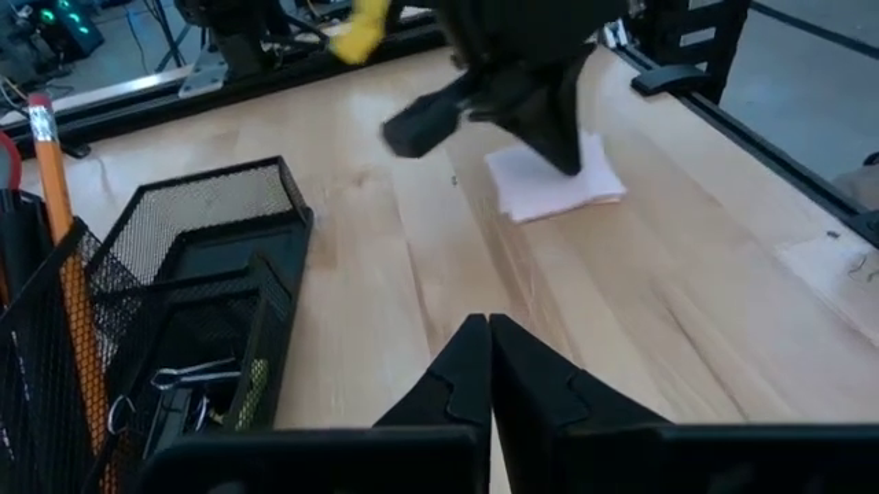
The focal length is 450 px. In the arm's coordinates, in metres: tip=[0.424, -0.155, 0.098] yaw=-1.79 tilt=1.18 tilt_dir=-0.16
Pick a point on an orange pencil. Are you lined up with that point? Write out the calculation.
Orange pencil: at (55, 187)
Spot straight below the gripper: (505, 482)
Gap right in the picture ≈ -0.173 m
Gap up in the picture ≈ 0.085 m
Picture right, in the arm's axes = (cos(yaw), sin(yaw)) = (cos(-1.79), sin(-1.79)) = (-0.217, -0.976)
Picture up, in the arm's axes = (-sin(yaw), cos(yaw)) = (0.976, -0.217)
Move = gap right · picture right + gap up · picture up = -0.173 · (-0.217, -0.976) + 0.085 · (0.976, -0.217) = (0.121, 0.150) m
New position = tip + move = (0.424, -0.155) + (0.121, 0.150) = (0.545, -0.005) m
Length of the move = √(0.121² + 0.150²) = 0.193 m
Lined up (within 0.02 m)? 0.193 ≥ 0.02, so no
